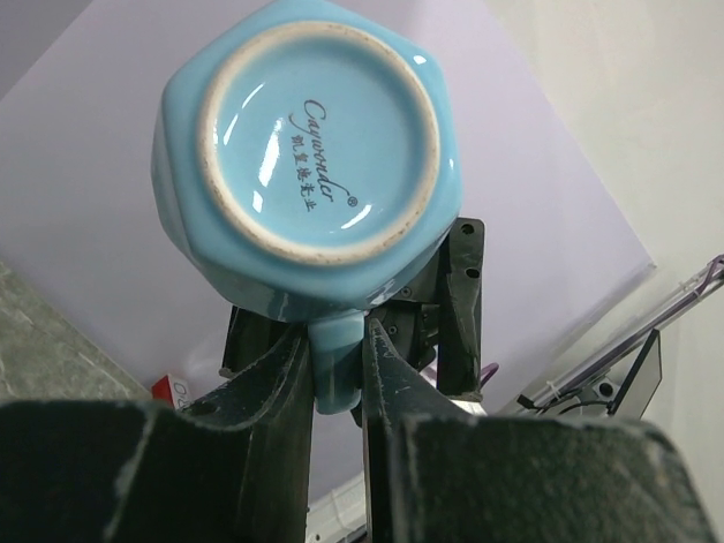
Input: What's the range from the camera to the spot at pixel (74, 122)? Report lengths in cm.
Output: 72.8 cm
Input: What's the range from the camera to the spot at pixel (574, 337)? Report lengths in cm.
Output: 92.7 cm
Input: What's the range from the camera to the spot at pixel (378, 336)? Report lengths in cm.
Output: 12.3 cm
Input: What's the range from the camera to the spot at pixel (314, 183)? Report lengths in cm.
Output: 10.3 cm
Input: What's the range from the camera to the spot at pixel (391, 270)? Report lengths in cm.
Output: 10.5 cm
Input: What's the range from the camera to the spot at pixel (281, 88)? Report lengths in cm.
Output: 10.3 cm
